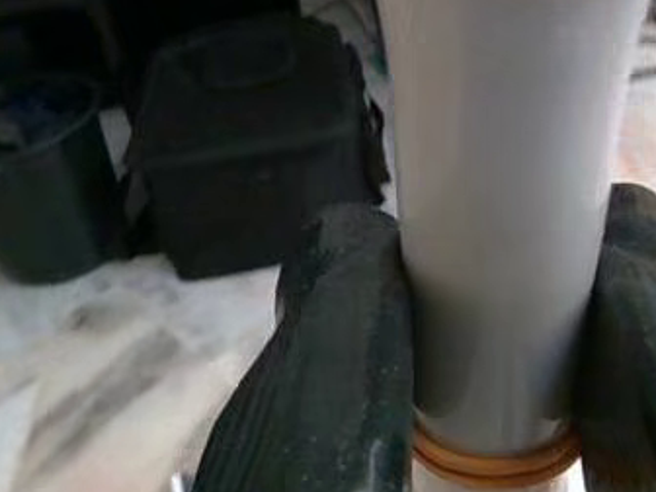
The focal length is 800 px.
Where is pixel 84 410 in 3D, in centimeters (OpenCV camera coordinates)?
(-31.5, 21.5, 111.2)

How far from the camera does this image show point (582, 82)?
0.204 ft

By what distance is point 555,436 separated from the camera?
3.60 inches

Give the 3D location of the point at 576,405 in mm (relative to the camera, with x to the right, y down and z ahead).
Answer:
(28, 18, 88)

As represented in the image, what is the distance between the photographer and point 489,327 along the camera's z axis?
7.8cm

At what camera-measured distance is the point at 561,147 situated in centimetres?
6.5

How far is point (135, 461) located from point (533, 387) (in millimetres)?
1015

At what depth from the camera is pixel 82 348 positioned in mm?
1199

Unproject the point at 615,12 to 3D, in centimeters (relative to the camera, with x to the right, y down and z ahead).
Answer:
(2.3, -1.9, 6.0)

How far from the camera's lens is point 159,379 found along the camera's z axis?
1.130m

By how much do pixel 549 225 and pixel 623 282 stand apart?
0.044 ft

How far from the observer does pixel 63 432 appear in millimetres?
1090

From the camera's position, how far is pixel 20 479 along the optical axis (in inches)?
41.20

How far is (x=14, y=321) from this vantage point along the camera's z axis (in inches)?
50.16
